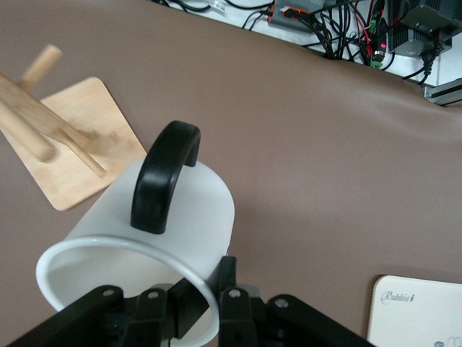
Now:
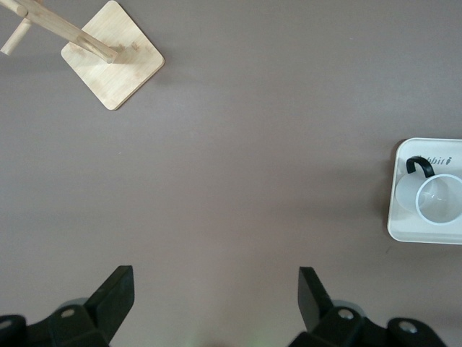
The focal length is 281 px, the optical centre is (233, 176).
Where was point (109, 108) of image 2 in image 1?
[56, 208]
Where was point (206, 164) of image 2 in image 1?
hidden
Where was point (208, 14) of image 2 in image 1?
[210, 120]
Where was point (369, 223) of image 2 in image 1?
out of view
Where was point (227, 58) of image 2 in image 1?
[223, 171]
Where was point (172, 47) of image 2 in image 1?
hidden
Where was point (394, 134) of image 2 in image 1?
[372, 269]
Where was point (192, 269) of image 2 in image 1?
out of view
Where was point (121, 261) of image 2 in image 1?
out of view
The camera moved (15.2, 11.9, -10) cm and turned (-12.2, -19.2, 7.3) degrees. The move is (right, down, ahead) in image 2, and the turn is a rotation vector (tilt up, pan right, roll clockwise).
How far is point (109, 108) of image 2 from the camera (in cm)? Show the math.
In image 1: (56, 208)
Lens distortion: small
Without the rotation = (56, 208) rotated by (12.2, 19.2, -7.3) degrees = (170, 161)
Parallax in x = 170 - 109 = 61 px
Pixels from centre = 170 - 233 = -63 px
Depth = (focal length · move right - pixels from centre · move ahead) / parallax = (281 · 15.2 - (-63) · (-10)) / 61 = (4271.2 - 630) / 61 = 3641.2 / 61 = 59.7 cm
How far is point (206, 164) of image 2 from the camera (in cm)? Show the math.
In image 1: hidden, so can't triangulate
Depth by eye ≈ 60.7 cm
